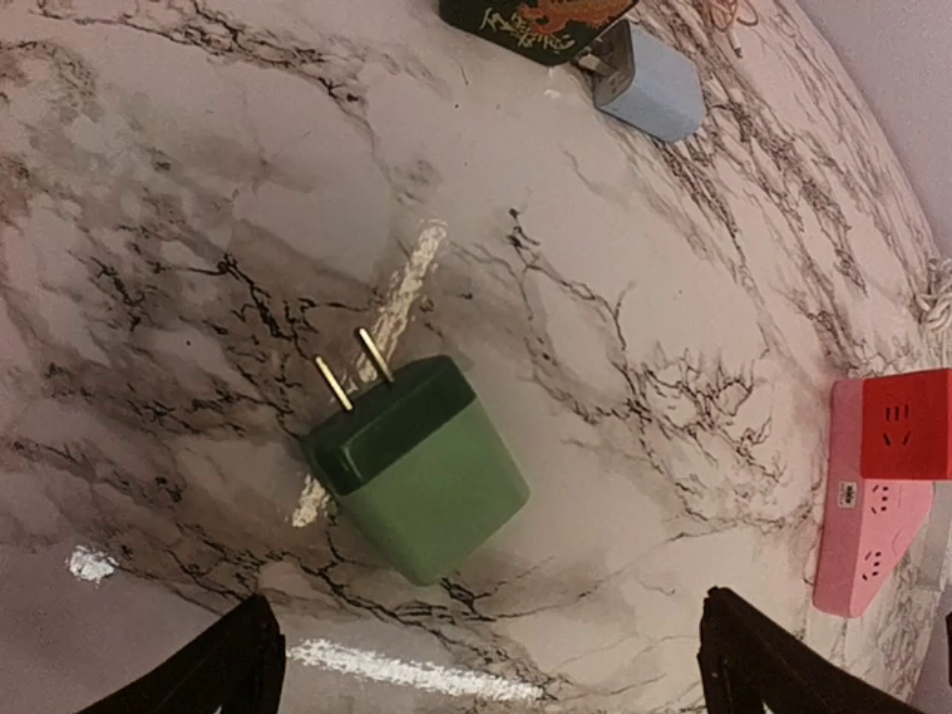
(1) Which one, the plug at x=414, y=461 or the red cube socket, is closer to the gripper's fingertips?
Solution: plug
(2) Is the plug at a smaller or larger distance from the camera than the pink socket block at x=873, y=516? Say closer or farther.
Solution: closer
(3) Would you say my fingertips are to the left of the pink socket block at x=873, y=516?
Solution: Yep
